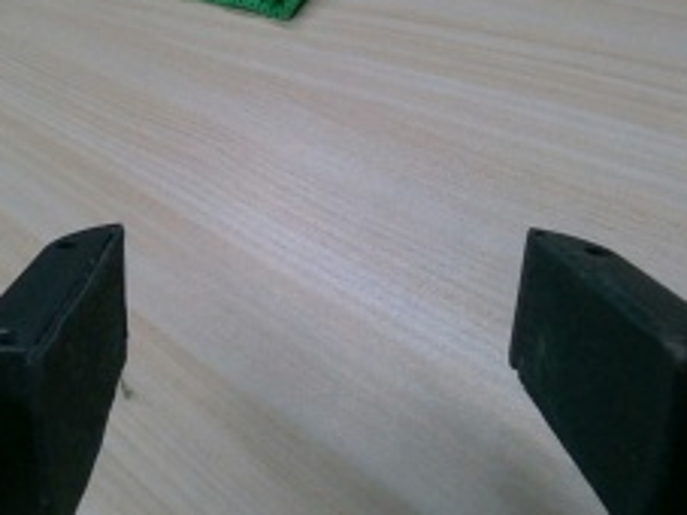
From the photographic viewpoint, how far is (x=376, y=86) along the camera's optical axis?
18.4cm

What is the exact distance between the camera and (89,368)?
0.08 m

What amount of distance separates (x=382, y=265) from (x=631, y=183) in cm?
5.6

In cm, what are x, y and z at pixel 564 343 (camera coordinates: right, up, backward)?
(2.8, -1.1, -9.1)

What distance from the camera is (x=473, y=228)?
152 millimetres

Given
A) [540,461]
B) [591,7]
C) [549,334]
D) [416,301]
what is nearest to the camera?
[549,334]

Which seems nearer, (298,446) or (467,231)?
(298,446)

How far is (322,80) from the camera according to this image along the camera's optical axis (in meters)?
0.19

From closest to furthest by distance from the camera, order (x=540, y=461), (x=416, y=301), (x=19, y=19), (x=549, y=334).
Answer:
1. (x=549, y=334)
2. (x=540, y=461)
3. (x=416, y=301)
4. (x=19, y=19)

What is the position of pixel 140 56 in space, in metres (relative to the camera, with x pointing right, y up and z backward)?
(-0.069, 0.069, -0.215)

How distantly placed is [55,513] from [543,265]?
69mm

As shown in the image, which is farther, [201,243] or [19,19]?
[19,19]

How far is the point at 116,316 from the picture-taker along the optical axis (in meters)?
0.09

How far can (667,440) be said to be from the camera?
73mm

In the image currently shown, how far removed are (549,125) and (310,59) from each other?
7.3 centimetres

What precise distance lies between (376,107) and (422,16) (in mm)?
38

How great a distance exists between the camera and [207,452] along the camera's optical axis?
0.13m

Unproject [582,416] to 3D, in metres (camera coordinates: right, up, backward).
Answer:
(0.029, -0.020, -0.088)

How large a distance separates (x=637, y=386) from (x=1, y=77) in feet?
0.76

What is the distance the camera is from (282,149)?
17.7cm

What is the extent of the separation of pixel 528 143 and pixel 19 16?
207 millimetres

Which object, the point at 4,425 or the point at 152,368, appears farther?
the point at 152,368

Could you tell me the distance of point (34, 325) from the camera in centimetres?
6.7
